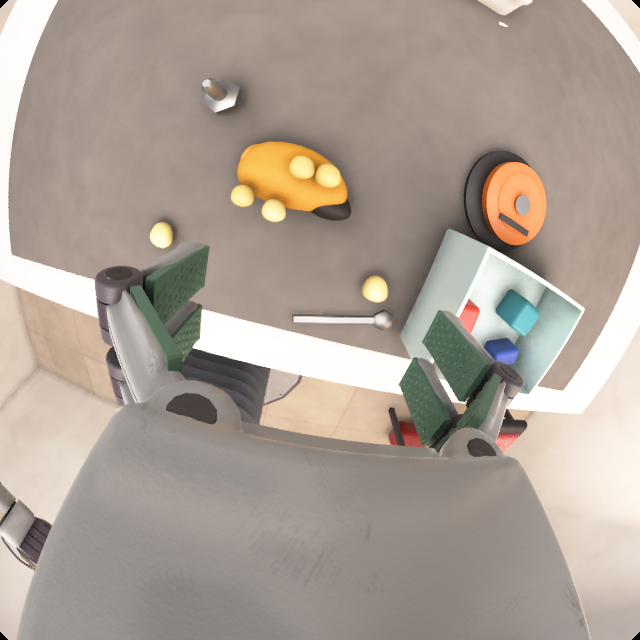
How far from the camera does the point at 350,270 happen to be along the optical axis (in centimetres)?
32.2

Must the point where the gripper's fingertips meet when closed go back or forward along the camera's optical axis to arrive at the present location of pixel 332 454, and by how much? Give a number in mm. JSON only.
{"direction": "back", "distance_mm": 93}

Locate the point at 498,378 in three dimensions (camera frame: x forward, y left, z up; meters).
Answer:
(0.079, -0.063, -0.021)

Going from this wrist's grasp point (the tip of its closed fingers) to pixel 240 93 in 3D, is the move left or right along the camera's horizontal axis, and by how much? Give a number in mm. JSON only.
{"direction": "left", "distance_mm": 81}

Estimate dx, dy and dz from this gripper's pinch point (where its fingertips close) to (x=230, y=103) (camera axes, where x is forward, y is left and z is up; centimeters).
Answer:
(7.1, 8.9, 22.1)

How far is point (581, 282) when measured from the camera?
1.069 feet

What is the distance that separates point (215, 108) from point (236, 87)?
3.1cm

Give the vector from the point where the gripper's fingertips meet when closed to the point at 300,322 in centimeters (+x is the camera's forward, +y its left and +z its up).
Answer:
(22.1, 2.4, -0.1)

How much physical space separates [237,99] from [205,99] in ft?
0.113

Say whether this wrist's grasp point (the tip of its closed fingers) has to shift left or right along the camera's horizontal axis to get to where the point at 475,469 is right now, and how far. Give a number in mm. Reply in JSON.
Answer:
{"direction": "right", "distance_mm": 30}

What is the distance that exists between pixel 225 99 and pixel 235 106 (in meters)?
0.014

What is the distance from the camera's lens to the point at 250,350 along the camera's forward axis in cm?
39.4

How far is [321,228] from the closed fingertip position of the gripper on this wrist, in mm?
199

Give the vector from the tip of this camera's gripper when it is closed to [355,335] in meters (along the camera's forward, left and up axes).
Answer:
(0.238, -0.050, -0.019)

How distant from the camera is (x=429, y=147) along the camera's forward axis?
0.812ft

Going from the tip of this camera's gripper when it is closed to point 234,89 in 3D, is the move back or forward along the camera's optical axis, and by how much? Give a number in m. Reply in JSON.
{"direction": "forward", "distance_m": 0.063}

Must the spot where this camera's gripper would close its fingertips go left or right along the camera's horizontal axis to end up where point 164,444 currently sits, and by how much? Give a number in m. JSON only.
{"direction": "left", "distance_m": 0.018}

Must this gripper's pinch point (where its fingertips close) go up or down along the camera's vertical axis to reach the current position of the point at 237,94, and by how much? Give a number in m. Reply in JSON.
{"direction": "up", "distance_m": 0.231}

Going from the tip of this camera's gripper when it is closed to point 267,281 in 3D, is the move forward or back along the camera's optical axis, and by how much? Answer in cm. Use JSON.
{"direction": "forward", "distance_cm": 19.8}

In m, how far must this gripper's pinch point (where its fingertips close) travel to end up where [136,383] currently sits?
0.093
